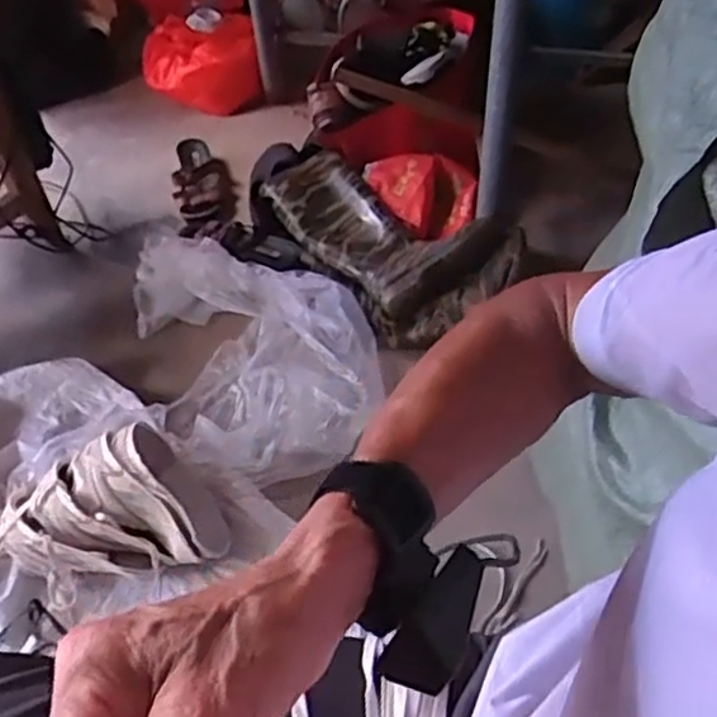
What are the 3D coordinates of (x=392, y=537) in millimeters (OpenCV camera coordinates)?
(14, 74, 322)

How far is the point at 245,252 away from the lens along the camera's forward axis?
1440mm

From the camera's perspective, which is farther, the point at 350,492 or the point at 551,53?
the point at 551,53

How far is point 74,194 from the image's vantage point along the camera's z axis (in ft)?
5.292

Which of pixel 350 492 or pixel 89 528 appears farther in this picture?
pixel 89 528

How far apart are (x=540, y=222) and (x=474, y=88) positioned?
285 mm

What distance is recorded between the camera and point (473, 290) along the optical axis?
132.8 cm

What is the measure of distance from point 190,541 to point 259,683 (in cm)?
78.2

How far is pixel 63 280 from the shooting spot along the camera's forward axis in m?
1.432

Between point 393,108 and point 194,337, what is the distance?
0.565 metres

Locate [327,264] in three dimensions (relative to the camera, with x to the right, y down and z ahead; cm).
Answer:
(-5.5, -17.0, 141.1)

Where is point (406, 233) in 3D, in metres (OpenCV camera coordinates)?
(0.085, -0.222, 1.396)

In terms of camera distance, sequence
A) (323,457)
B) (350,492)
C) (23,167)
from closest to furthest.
(350,492)
(323,457)
(23,167)

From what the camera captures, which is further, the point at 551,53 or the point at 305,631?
the point at 551,53

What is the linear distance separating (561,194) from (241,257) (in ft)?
1.982

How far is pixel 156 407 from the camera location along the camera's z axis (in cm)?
121.1

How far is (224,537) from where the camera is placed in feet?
3.678

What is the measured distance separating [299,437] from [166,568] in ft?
0.828

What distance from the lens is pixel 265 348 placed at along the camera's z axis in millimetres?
1267

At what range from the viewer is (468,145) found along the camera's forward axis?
4.993 feet

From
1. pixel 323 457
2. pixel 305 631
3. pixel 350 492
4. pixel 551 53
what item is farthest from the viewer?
pixel 551 53

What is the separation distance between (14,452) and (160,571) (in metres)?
0.326

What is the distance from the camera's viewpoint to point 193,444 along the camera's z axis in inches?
45.61
